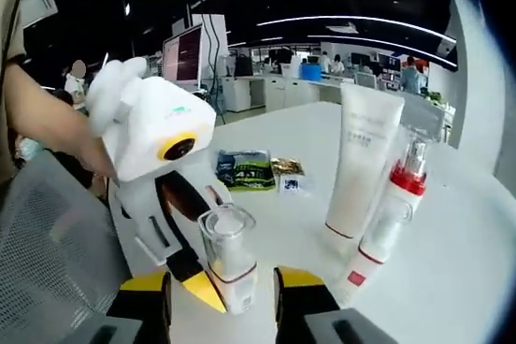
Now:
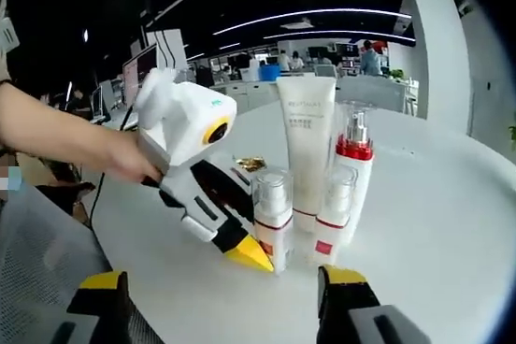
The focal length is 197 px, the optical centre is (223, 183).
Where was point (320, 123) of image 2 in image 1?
[379, 144]
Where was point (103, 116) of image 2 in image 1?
hidden
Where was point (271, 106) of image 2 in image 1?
[310, 106]
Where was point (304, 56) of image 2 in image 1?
[345, 61]
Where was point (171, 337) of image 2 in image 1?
[176, 341]
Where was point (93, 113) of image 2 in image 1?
hidden
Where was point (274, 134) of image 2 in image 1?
[312, 137]
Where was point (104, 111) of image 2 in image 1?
hidden
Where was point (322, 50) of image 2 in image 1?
[365, 58]
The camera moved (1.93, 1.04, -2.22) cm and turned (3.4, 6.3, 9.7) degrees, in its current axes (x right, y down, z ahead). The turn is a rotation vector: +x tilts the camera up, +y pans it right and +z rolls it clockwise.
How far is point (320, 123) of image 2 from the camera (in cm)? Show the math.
Same point in image 1: (379, 144)
Lens distortion: too large to triangulate
Depth by eye ≈ 16.4 cm
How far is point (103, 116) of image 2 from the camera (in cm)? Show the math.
Same point in image 1: hidden, so can't triangulate
Depth by eye ≈ 122.4 cm
